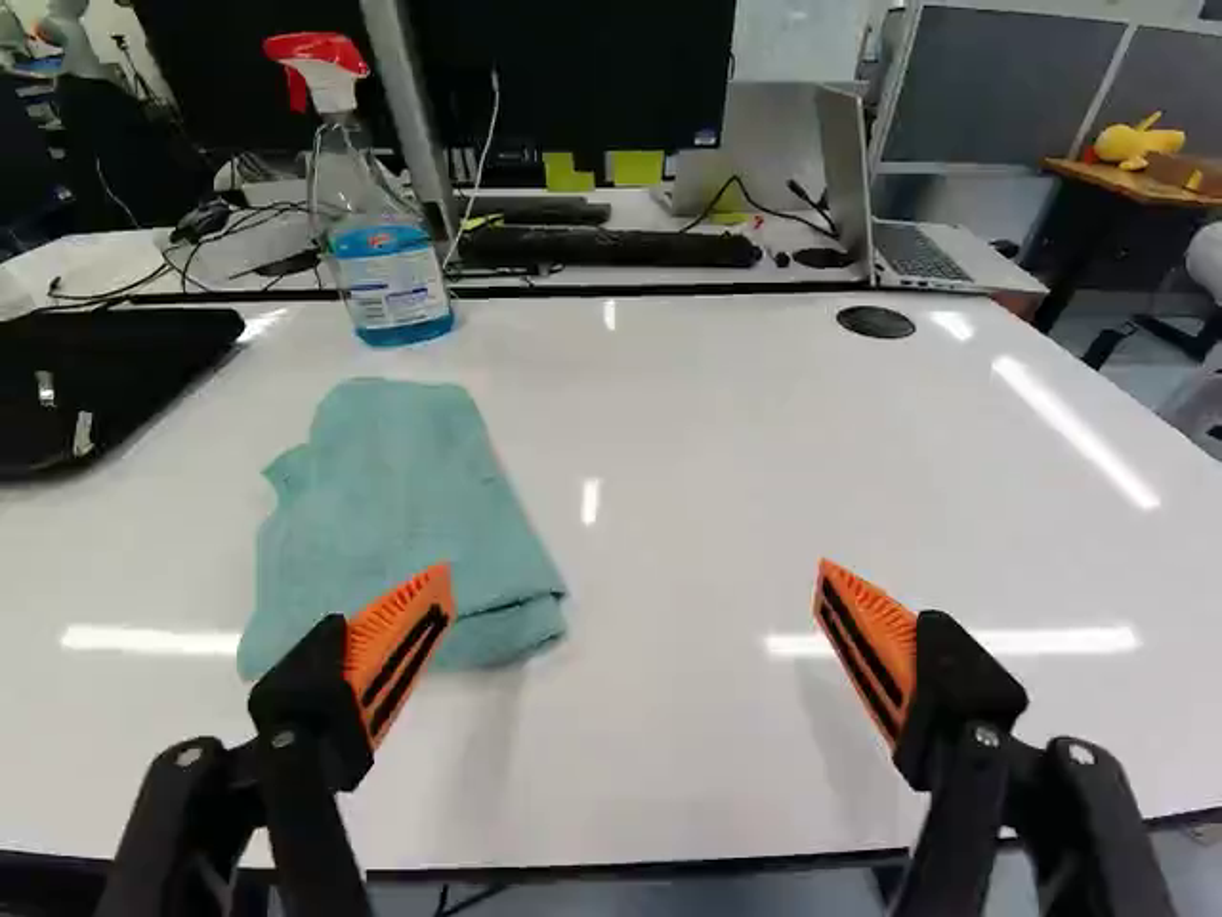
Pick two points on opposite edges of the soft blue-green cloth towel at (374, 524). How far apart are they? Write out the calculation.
Physical size: about 15.9 cm
Opposite edges: (261, 531), (524, 517)
Size in the image = sqrt((524 - 261)^2 + (531 - 517)^2) = 263 px
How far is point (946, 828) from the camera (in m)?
0.086
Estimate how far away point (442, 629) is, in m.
0.175
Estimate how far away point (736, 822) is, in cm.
17.9
